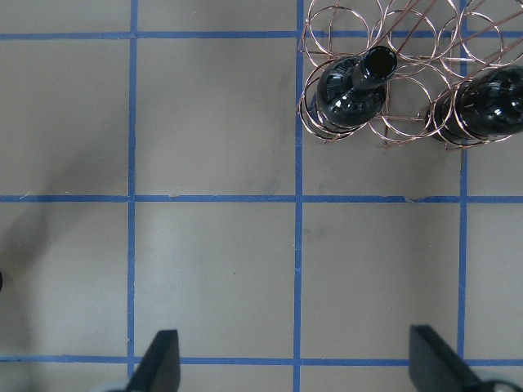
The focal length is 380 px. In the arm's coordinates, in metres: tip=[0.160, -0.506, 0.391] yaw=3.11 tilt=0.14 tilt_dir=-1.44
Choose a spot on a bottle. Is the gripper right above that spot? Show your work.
Bottle: pixel (489, 101)
Where the gripper would land: (278, 246)
Gap right in the picture ≈ 0.217 m
Gap up in the picture ≈ 0.162 m
Picture right, in the arm's axes = (cos(yaw), sin(yaw)) = (cos(3.11), sin(3.11)) = (-1.000, 0.032)
Picture up, in the arm's axes = (-sin(yaw), cos(yaw)) = (-0.032, -1.000)
Move = gap right · picture right + gap up · picture up = 0.217 · (-1.000, 0.032) + 0.162 · (-0.032, -1.000) = (-0.222, -0.155) m
Goal = tip + move = (0.160, -0.506) + (-0.222, -0.155) = (-0.062, -0.661) m
Length of the move = √((-0.222)² + (-0.155)²) = 0.271 m
Lined up (within 0.02 m)? 0.271 ≥ 0.02, so no
